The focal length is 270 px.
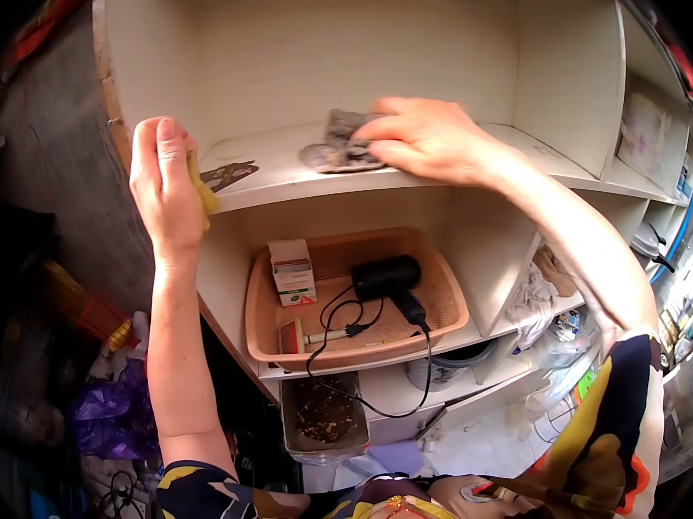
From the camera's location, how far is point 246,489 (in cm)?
18.4

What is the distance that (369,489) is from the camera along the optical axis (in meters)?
0.203

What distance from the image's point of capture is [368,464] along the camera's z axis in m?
1.057

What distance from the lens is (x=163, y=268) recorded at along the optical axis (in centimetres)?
18.3

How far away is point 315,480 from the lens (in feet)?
3.404

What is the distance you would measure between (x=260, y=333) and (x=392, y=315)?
0.271 m

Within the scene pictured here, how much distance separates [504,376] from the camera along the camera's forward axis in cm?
73.8

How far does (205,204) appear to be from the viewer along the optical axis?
201 millimetres

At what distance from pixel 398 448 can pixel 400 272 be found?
1087 millimetres

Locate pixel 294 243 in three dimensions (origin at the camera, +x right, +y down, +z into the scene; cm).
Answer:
(-10.3, -3.1, 52.6)

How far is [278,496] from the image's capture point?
8.61 inches

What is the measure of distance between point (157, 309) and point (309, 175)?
0.187 m

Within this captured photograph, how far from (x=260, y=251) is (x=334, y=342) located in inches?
9.29

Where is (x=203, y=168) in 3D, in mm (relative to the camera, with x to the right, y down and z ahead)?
(-184, -120, 297)

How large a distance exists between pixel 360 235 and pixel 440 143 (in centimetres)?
39.1

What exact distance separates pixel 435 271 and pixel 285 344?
0.335 metres

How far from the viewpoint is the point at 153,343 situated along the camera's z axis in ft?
0.655

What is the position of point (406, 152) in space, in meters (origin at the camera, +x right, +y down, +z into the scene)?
(0.050, -0.089, 0.207)
